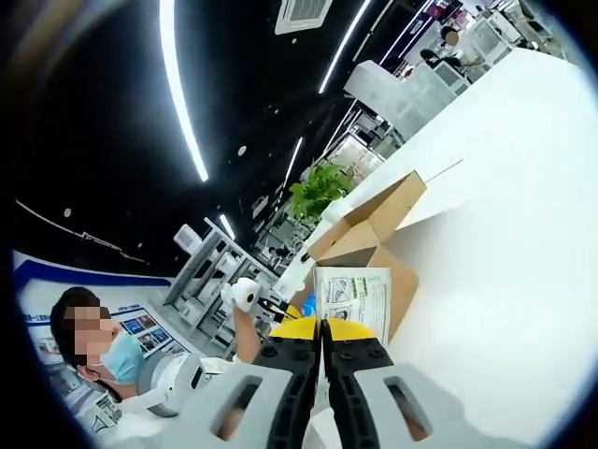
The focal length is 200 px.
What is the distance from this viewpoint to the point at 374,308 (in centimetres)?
12.4

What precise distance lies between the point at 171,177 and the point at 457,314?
2.860 metres

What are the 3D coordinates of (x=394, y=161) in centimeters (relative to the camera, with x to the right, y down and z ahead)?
(43.8, -36.7, 97.5)

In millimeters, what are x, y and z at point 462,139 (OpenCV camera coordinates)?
(405, -242, 384)

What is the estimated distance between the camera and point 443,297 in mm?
204

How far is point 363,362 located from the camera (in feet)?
0.202

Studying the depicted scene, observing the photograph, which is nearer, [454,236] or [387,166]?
[454,236]

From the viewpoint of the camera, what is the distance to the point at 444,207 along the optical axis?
1.076 feet

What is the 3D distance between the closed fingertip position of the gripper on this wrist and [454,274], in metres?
0.195

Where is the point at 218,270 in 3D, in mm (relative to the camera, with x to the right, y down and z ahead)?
(-1193, 523, 2194)

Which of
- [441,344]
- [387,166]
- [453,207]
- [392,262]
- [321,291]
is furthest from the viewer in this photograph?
[387,166]

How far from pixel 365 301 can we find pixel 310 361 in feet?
0.221

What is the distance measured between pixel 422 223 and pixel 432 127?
65.0 cm

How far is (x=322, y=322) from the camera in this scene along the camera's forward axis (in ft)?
0.327

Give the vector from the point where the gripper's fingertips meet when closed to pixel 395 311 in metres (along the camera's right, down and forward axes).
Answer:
(0.101, 0.060, 0.112)

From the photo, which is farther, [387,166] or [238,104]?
[238,104]

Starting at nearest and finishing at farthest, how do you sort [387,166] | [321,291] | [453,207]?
[321,291]
[453,207]
[387,166]

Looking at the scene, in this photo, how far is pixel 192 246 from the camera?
1.950 metres

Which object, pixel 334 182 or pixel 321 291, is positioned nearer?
pixel 321 291

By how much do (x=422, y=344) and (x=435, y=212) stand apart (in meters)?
0.265

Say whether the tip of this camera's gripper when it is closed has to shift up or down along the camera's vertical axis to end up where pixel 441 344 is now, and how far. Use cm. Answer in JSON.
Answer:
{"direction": "down", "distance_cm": 7.4}

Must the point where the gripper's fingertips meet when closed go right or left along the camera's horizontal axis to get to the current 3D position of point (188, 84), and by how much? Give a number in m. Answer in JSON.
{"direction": "left", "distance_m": 1.286}

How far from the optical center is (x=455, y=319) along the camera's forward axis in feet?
0.538

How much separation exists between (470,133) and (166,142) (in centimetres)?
249.5

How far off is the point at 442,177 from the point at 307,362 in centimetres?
49.1

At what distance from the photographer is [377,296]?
12.5 centimetres

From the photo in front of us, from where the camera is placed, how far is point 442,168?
0.421 metres
